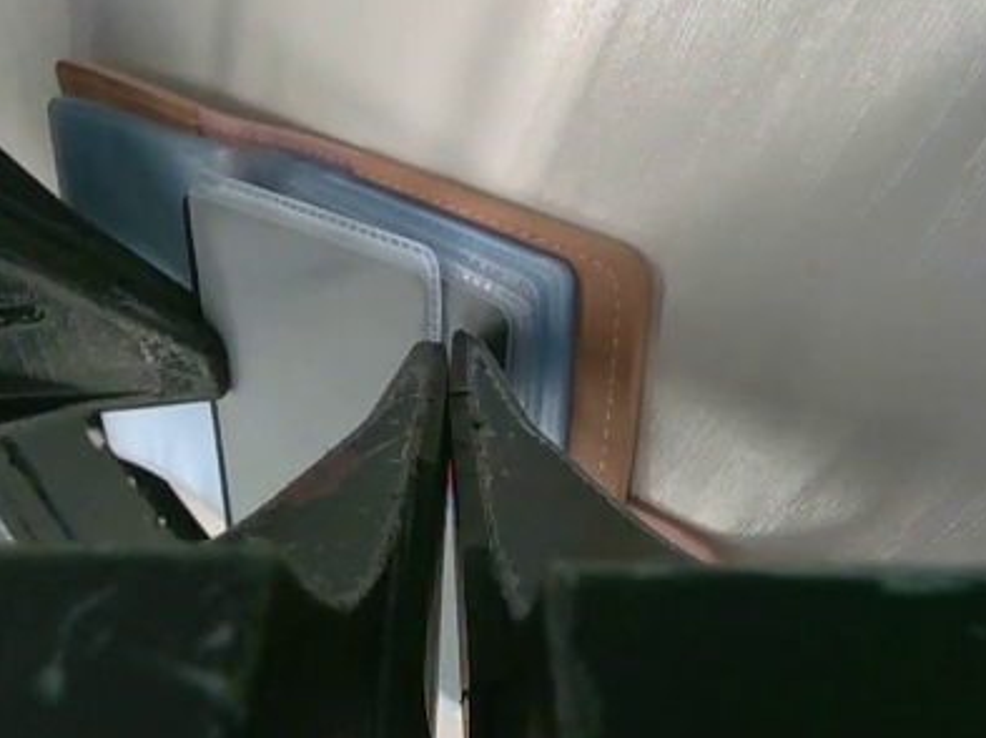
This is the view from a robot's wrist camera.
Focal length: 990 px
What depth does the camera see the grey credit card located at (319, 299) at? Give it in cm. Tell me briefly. I'd estimate 17.3 cm.
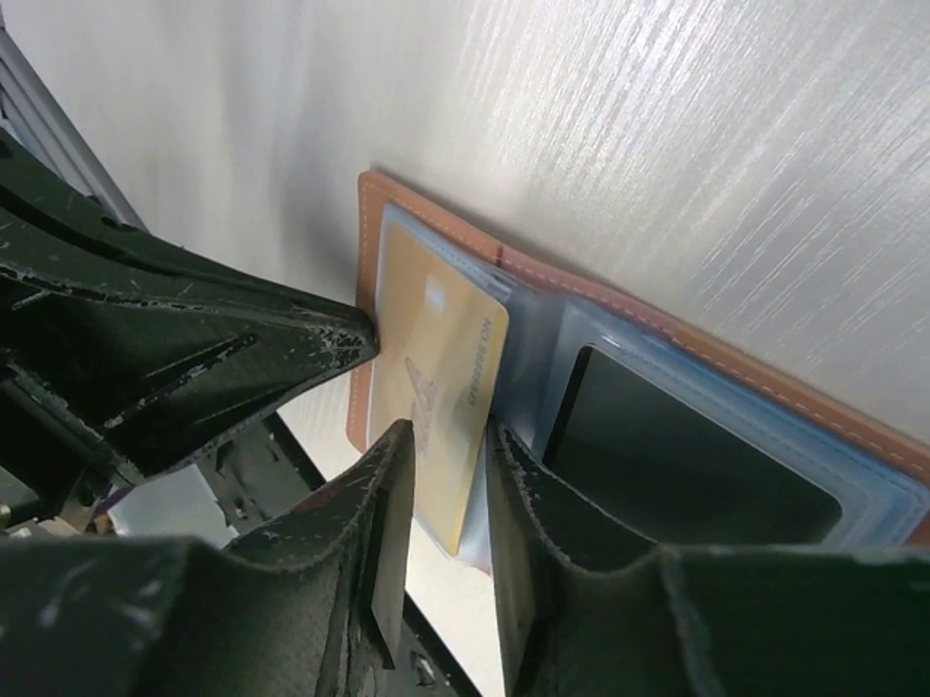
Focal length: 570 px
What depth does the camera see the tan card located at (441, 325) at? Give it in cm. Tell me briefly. I'd estimate 15.3 cm.
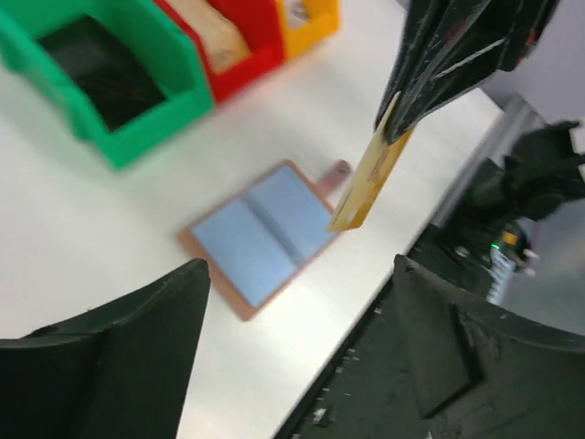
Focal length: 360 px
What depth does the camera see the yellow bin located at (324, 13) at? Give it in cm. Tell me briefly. I'd estimate 47.4 cm.
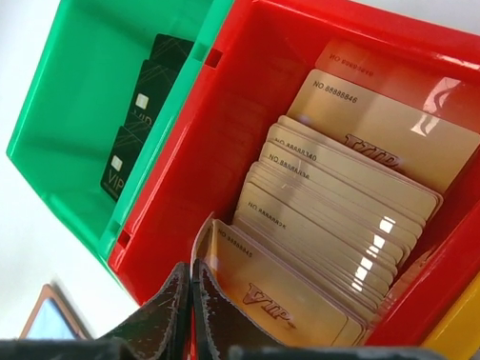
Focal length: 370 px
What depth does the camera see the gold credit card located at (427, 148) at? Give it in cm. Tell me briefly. I'd estimate 16.1 cm.
